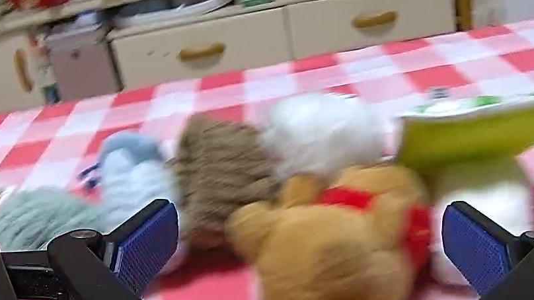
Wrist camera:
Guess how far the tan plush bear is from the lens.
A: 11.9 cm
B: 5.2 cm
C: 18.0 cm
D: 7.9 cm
C
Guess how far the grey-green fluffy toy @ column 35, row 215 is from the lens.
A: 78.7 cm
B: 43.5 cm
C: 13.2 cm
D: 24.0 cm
D
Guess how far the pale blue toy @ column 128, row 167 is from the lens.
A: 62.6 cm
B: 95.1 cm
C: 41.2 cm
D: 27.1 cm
D
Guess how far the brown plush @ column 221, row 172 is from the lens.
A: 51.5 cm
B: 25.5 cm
B
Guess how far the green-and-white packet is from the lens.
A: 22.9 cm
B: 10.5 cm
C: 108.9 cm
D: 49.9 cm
A
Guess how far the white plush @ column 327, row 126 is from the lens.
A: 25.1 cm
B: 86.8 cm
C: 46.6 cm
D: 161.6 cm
A
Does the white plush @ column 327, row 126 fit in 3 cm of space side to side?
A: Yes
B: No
B
